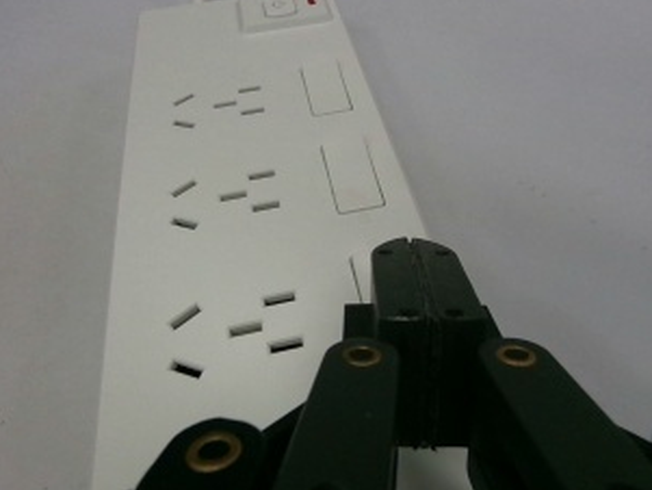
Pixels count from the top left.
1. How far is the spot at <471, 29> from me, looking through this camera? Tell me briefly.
22.4 centimetres.
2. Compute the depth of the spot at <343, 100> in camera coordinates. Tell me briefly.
The depth is 15.9 centimetres.
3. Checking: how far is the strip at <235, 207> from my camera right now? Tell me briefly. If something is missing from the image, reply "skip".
That's 13.6 centimetres.
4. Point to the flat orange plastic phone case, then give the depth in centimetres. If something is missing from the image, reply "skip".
skip
